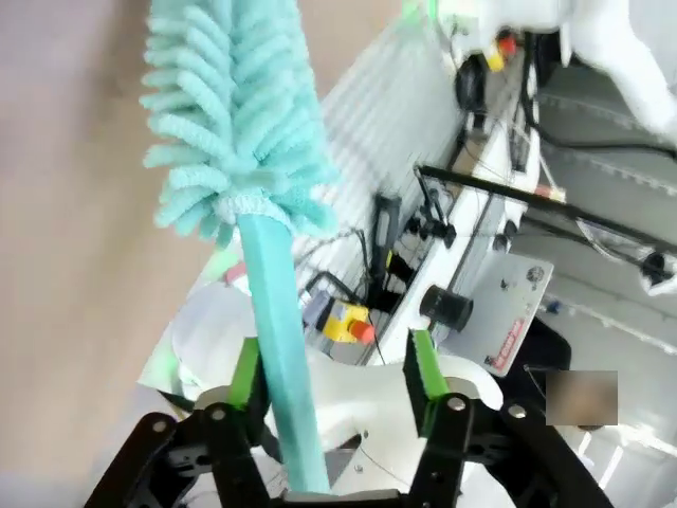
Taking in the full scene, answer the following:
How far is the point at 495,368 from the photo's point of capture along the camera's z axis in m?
0.901

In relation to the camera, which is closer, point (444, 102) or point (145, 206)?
point (145, 206)

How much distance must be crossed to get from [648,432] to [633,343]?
63.1 cm

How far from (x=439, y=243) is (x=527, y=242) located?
2.196m

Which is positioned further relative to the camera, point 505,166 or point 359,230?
point 505,166

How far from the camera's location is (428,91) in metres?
0.774

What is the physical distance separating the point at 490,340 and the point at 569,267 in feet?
6.452

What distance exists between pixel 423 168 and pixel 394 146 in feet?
0.422

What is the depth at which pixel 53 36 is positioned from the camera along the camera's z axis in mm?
162

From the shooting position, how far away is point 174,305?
1.047ft

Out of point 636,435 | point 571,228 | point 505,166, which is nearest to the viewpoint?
point 505,166

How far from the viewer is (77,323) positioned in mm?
249

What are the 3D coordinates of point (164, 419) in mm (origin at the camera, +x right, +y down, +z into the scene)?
(-50, 46, 95)

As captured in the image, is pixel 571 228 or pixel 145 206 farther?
pixel 571 228

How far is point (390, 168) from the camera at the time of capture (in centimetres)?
75.5

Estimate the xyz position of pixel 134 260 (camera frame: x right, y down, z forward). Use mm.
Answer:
(-161, 1, 275)

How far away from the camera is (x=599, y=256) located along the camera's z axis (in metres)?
2.379

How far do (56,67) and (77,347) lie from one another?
211 mm

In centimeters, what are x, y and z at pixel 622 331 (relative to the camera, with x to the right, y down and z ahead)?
(194.0, 49.4, 208.7)

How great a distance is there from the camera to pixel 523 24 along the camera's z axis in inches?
24.03

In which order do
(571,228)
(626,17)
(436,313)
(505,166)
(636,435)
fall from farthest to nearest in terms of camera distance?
(571,228), (636,435), (505,166), (436,313), (626,17)

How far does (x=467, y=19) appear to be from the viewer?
2.162ft

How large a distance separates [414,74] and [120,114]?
2.082 ft
